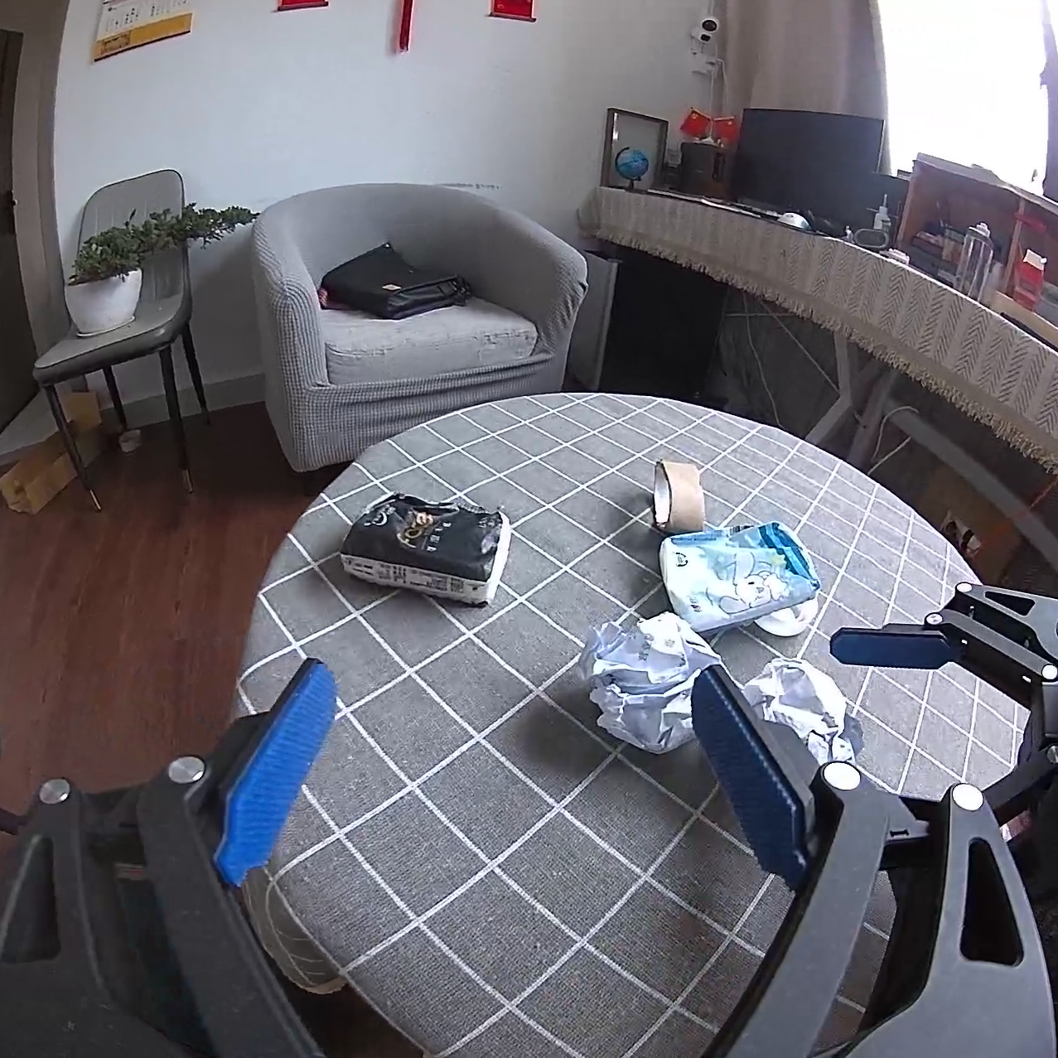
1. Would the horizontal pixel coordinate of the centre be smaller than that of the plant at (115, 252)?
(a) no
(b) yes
(a) no
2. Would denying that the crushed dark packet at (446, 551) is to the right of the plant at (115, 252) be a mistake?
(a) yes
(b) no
(a) yes
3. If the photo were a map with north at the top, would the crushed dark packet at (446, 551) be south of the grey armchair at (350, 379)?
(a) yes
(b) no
(a) yes
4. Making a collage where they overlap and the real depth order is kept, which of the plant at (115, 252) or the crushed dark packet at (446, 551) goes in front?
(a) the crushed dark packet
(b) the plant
(a) the crushed dark packet
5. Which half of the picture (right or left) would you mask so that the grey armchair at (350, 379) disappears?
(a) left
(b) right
(a) left
